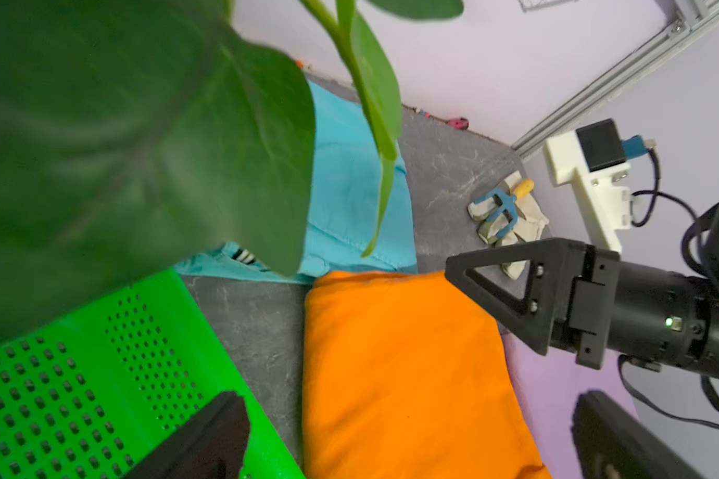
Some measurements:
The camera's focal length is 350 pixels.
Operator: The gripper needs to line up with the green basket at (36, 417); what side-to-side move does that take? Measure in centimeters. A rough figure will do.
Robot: left: 21
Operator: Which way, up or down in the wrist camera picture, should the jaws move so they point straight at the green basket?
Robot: down
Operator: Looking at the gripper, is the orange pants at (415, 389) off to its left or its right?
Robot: right
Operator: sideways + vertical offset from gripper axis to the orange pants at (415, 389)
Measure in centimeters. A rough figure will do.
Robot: right: 1 and down: 22
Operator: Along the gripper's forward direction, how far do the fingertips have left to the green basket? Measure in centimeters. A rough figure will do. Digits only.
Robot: 7
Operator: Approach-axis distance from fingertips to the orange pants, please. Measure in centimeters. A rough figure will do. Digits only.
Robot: 17
